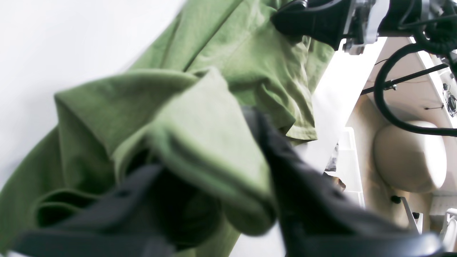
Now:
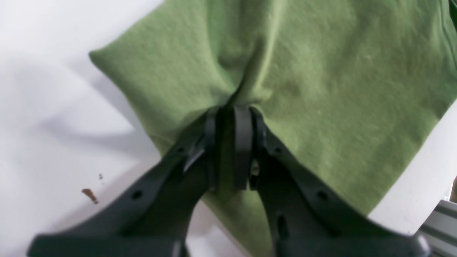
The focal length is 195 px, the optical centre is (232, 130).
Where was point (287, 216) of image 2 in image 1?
on the gripper
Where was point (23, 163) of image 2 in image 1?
out of view
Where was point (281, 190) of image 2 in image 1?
on the gripper
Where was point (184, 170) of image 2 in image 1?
on the gripper
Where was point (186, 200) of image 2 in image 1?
on the gripper
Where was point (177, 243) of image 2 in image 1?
on the gripper
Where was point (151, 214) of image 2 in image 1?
on the gripper
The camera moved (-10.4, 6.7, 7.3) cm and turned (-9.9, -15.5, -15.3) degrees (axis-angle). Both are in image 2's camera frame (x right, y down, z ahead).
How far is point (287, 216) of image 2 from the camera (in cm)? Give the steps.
Same point in image 1: it moves with the camera, so can't triangulate
Estimated depth ≈ 7.2 cm
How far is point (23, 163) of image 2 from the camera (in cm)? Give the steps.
Same point in image 1: out of view, so can't triangulate
Estimated depth ≈ 9.9 cm
